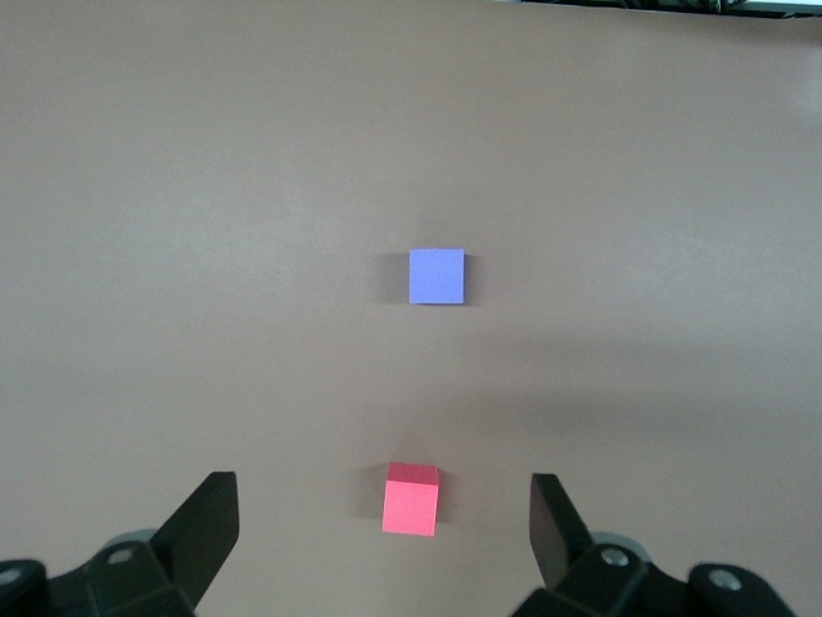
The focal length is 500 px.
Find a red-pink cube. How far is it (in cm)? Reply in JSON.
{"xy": [412, 485], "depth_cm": 57.2}
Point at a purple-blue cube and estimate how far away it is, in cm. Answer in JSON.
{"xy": [438, 269], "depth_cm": 55.5}
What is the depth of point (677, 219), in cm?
61.0
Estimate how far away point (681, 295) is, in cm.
61.5
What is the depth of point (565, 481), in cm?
63.0
